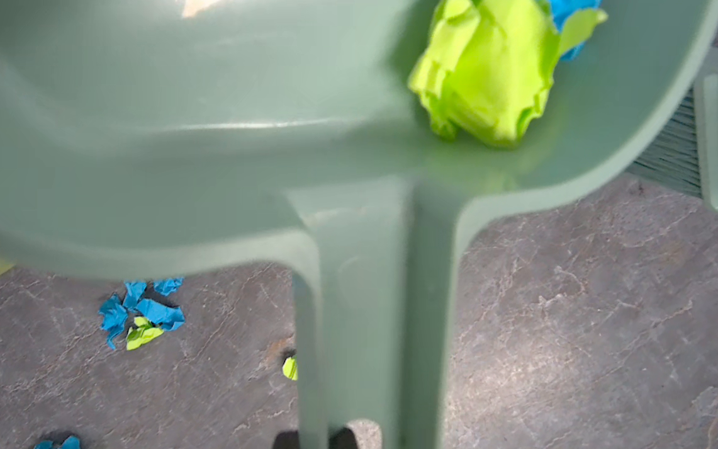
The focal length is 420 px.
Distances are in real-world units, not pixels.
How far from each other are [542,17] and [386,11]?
32 millimetres

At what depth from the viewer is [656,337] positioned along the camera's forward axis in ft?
1.18

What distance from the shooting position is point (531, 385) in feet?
1.16

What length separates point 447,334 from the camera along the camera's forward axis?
79 millimetres

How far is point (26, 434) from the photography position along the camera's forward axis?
320 millimetres

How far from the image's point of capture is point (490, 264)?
34.9cm

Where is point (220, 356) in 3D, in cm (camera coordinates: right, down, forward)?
(-11.3, 9.9, 33.2)

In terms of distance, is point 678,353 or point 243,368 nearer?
point 243,368

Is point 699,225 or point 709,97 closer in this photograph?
point 709,97

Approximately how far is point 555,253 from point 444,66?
0.30 meters

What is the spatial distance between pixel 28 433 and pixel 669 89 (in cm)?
44.6

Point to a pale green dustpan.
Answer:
[85,40]

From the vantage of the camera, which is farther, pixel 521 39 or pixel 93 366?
pixel 93 366

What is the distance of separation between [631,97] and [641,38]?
0.01 m

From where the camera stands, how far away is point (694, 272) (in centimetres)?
36.2

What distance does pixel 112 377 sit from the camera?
1.066 ft

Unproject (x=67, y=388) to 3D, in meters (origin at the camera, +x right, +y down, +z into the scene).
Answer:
(-0.241, 0.126, 0.322)

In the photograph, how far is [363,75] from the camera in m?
0.09
